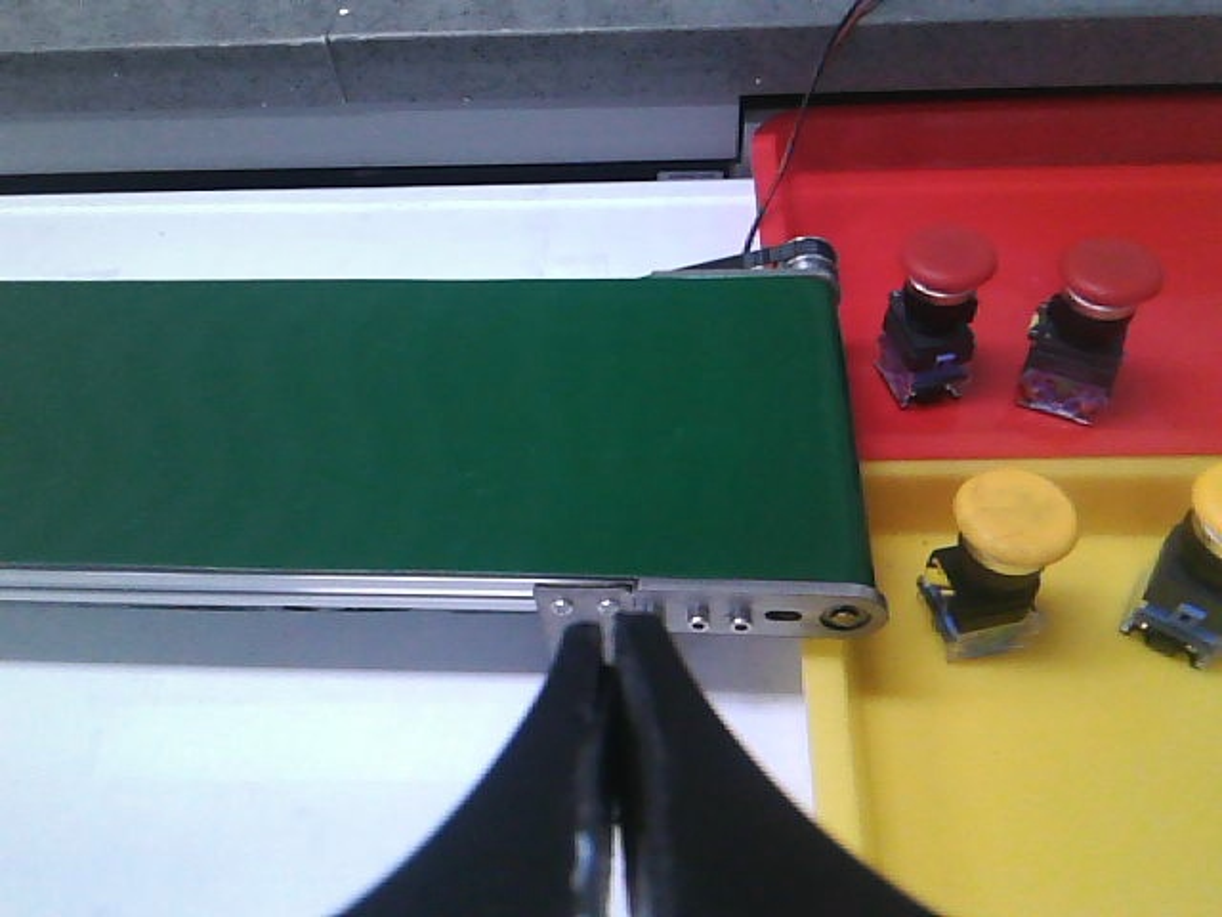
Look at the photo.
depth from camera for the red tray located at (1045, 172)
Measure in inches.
21.1

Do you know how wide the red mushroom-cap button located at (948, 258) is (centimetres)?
3.6

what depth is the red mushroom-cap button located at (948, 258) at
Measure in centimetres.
38.1

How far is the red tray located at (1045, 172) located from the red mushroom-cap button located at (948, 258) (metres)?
0.204

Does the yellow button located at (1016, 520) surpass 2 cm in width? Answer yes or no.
Yes

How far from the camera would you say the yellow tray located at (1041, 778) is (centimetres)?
32.2

